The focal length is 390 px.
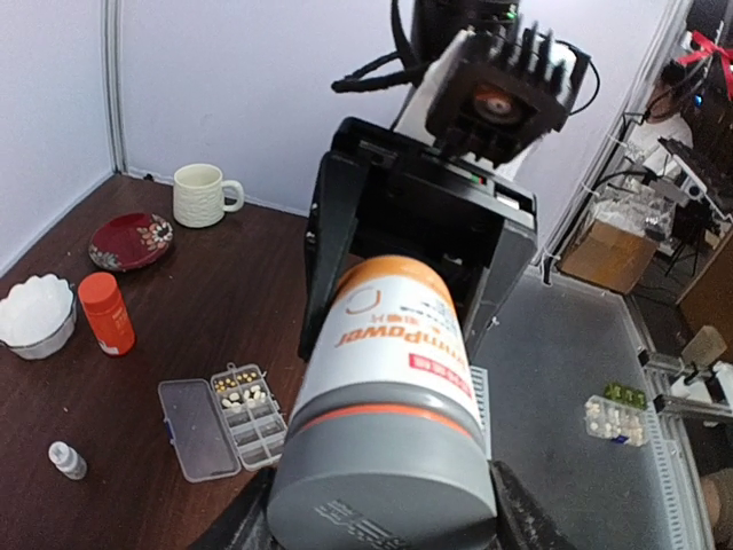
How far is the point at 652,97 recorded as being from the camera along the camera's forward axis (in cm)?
51.1

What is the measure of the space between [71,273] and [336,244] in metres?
0.608

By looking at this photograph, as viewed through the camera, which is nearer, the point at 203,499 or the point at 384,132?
the point at 384,132

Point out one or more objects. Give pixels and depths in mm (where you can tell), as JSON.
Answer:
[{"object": "cream mug", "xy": [202, 193], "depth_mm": 607}, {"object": "orange bottle", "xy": [107, 312], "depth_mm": 379}, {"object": "white bowl", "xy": [32, 315]}, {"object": "red plate", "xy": [129, 238], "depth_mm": 579}]

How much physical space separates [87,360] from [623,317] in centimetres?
101.1

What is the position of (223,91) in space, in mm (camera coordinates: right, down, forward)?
(-299, -382, 649)

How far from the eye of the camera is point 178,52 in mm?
597

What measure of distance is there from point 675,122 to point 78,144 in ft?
3.856

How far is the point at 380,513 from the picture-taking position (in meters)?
0.067

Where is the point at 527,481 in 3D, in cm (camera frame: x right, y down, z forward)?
(19.8, 25.7, 43.9)

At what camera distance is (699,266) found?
114.26 inches

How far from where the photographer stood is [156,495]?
0.329 m

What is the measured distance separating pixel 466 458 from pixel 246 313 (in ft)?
1.695

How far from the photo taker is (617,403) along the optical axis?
1.797 ft

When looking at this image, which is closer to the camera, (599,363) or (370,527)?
(370,527)

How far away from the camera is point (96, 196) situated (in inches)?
25.60

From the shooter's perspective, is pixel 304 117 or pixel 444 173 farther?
pixel 304 117

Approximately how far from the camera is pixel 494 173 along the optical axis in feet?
0.562
